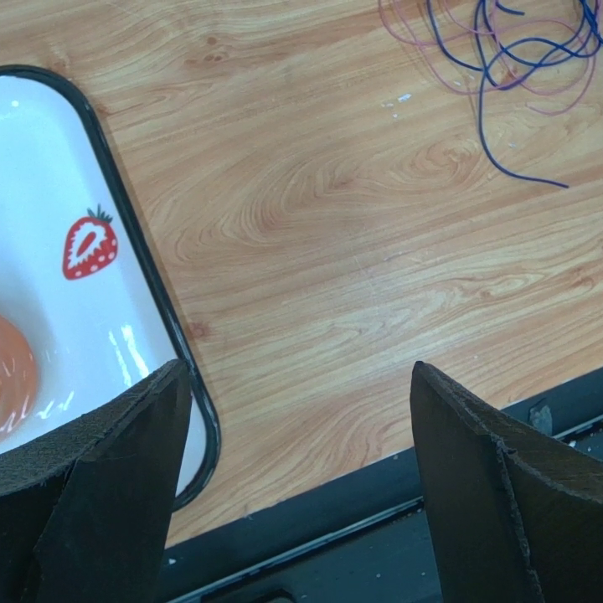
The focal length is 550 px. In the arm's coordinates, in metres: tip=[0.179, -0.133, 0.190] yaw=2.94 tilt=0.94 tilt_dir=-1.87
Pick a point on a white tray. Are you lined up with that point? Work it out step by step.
White tray: pixel (12, 163)
Spot straight below the gripper: (259, 354)
Gap right in the picture ≈ -0.144 m
Gap up in the picture ≈ 0.107 m
Picture right, in the arm's axes = (cos(yaw), sin(yaw)) = (cos(2.94), sin(2.94)) = (-0.980, 0.200)
Picture up, in the arm's axes = (-sin(yaw), cos(yaw)) = (-0.200, -0.980)
Move = gap right × picture right + gap up × picture up = -0.144 × (-0.980, 0.200) + 0.107 × (-0.200, -0.980) = (0.120, -0.134) m
New position = tip + move = (0.179, -0.133) + (0.120, -0.134) = (0.299, -0.267) m
Length of the move = √(0.120² + (-0.134)²) = 0.180 m
Lined up (within 0.02 m)? 0.180 ≥ 0.02, so no
